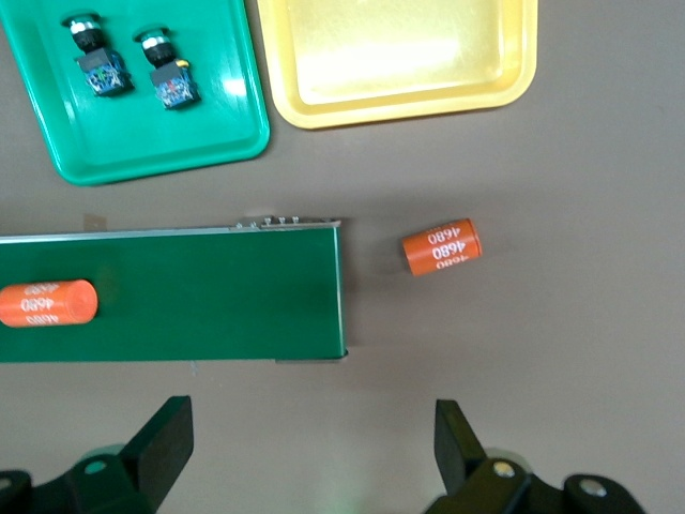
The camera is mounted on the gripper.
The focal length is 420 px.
Looking through the camera, the orange cylinder at 436,248 is about 18 inches away.
The gripper is lined up with the orange cylinder at 436,248 once it moves 4 inches to the right and 1 inch up.
Looking down the gripper's axis, the fingertips are behind the yellow tray at 350,61 by 12 inches.
With respect to the gripper tips, the lateral displacement of the green tray at 118,138 is 10 inches to the left.
For the fingertips to be even with the green tray at 118,138, the arm must advance 13 inches.
The horizontal and vertical correction to target the yellow tray at 350,61 is 1 inch to the right and 9 inches up.
In the wrist camera image, the vertical offset of the green tray at 118,138 from the gripper's pointing line is 6 inches up.
